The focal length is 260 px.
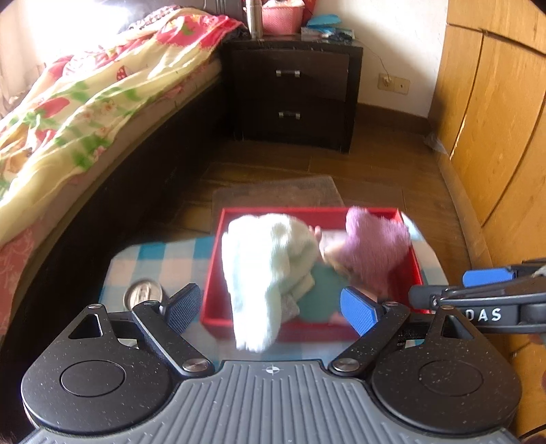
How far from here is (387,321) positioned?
0.268ft

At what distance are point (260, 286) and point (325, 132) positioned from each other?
0.932 m

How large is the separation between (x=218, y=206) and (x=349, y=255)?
318mm

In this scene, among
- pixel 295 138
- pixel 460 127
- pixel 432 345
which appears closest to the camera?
pixel 432 345

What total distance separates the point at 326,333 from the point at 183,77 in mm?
768

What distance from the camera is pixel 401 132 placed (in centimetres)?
121.4

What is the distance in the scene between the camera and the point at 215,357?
308 millimetres

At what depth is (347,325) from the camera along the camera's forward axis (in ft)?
0.852

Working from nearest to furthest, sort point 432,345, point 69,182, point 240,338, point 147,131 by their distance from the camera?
point 432,345 < point 240,338 < point 69,182 < point 147,131

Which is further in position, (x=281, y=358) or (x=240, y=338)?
(x=281, y=358)

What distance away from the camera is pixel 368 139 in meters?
1.140

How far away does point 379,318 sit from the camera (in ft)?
0.306

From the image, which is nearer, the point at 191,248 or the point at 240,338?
the point at 240,338

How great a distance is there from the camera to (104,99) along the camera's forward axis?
0.458 meters

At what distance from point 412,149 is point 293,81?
68.9 centimetres

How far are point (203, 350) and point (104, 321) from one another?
0.276 meters

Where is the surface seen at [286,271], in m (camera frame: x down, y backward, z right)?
(0.037, -0.234, 0.014)

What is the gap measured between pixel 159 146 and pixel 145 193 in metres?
0.143

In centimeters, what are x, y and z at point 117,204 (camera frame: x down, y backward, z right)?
(-6.6, -54.1, -37.6)

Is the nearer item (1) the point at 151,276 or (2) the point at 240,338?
(2) the point at 240,338

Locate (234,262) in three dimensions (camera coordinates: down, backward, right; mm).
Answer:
(32, -262, -39)

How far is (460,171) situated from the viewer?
30.49 inches

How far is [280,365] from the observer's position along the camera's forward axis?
61mm
